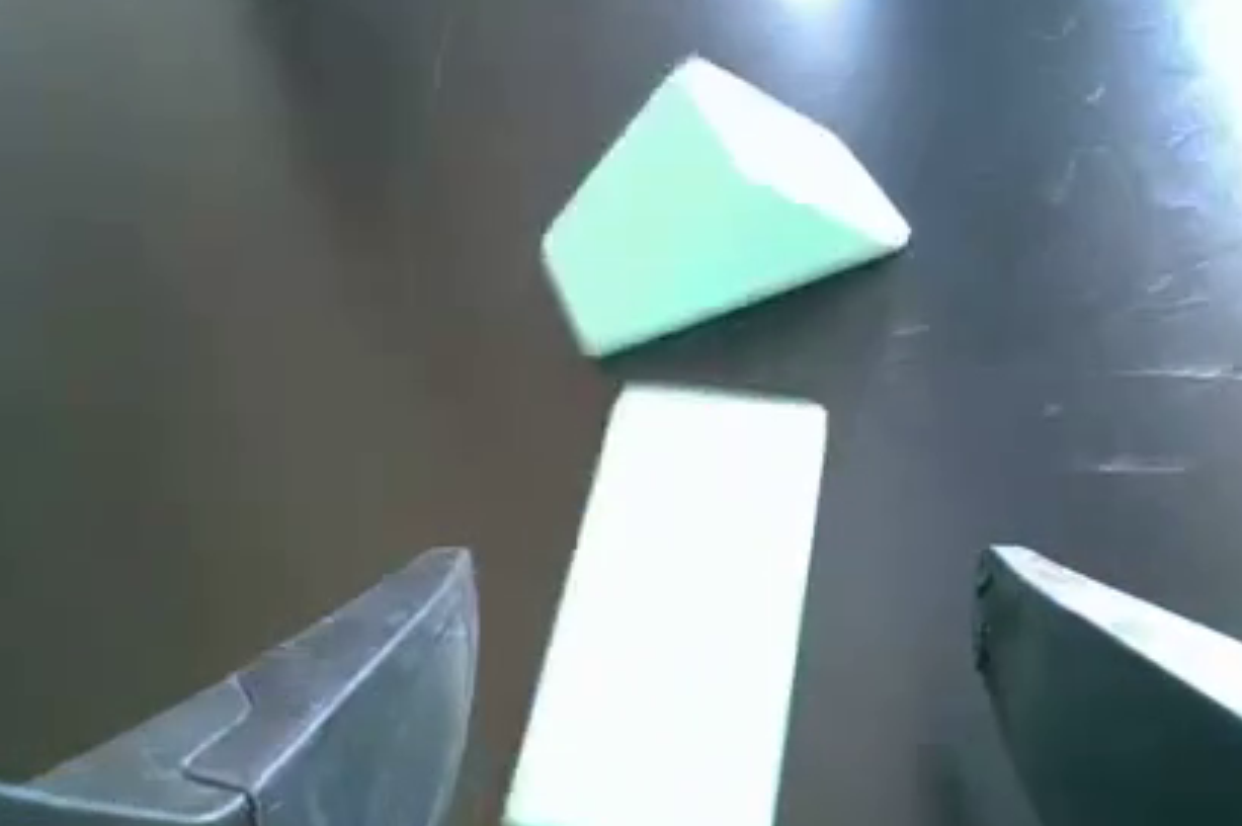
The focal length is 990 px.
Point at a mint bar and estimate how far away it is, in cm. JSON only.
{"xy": [675, 627], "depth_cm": 12.3}
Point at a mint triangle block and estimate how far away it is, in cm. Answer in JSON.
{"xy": [715, 204], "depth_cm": 15.6}
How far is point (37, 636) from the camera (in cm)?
15.0
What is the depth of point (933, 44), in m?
0.209
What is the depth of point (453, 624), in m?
0.095
